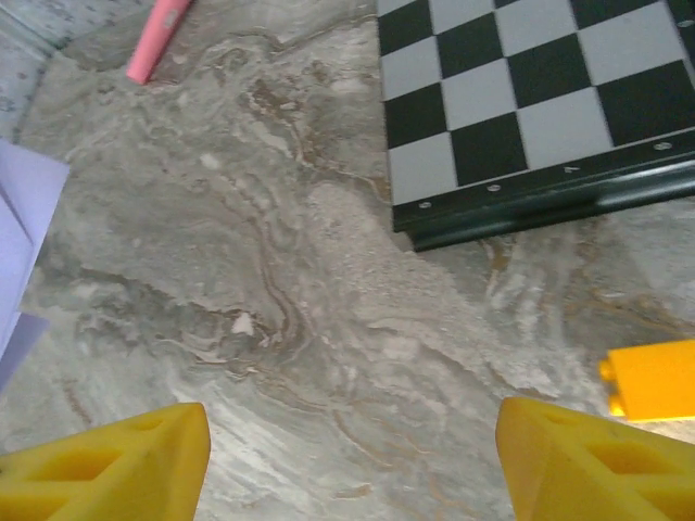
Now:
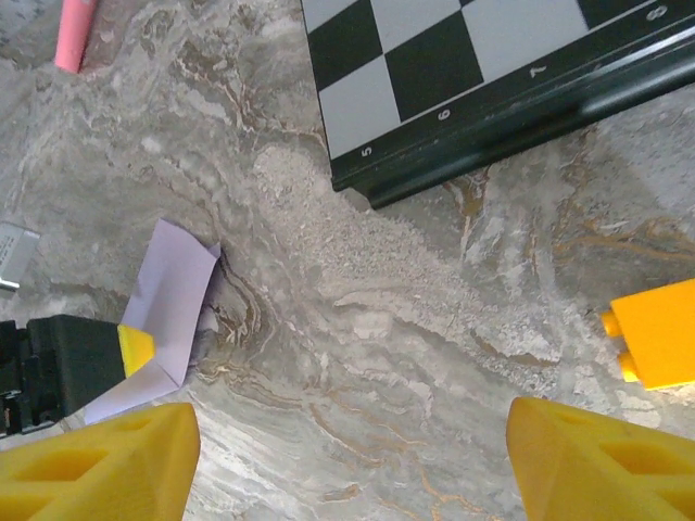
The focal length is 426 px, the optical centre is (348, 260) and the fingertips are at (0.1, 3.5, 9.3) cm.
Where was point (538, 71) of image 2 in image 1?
[572, 169]
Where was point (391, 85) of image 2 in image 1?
[453, 156]
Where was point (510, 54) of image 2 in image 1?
[551, 153]
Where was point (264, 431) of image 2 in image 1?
[285, 430]
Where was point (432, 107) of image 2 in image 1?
[485, 180]
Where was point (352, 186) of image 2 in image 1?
[406, 230]
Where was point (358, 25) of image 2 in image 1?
[430, 104]
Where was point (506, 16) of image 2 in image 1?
[551, 124]
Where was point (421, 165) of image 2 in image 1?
[466, 223]
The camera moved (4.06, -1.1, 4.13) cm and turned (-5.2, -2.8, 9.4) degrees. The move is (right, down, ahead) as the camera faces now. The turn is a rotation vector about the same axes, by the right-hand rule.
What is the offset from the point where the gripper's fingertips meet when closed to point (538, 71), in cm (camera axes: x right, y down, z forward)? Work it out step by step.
Match in image 1: (572, 169)
Lens distortion: small
With the camera's turn undone = (572, 169) rotated by (5.2, 2.8, -9.4) degrees = (584, 85)
Parallax in x = 584 - 538 = 46 px
Pixels from centre = 584 - 348 = 236 px
Depth = (focal length * move right - pixels from centre * move ahead) / parallax = (426 * 4.06 - 236 * 4.13) / 46 = (1729.56 - 974.68) / 46 = 754.88 / 46 = 16.4 cm
Right of the camera ≈ 7.4 cm
Down from the camera ≈ -7.4 cm
From the fingertips = (right, down, depth) - fingertips = (7.4, -7.4, 16.4) - (0.1, 3.5, 9.3) = (7.3, -10.9, 7.1) cm
Is that point where the fingertips would close? no
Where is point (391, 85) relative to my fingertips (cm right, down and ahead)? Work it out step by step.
Match in image 1: (453, 156)
Lens distortion: small
With the camera's turn undone = (453, 156) rotated by (5.2, 2.8, -9.4) degrees = (456, 94)
Parallax in x = 456 - 391 = 65 px
Pixels from centre = 456 - 348 = 108 px
Depth = (focal length * move right - pixels from centre * move ahead) / parallax = (426 * 4.06 - 108 * 4.13) / 65 = (1729.56 - 446.04) / 65 = 1283.52 / 65 = 19.7 cm
Right of the camera = (x - centre x) * depth / focal length = (391 - 348) * 19.7 / 426 = 2.0 cm
Down from the camera = (y - centre y) * depth / focal length = (85 - 260) * 19.7 / 426 = -8.1 cm
From the fingertips = (right, down, depth) - fingertips = (2.0, -8.1, 19.7) - (0.1, 3.5, 9.3) = (1.9, -11.6, 10.4) cm
Is that point where the fingertips would close? no
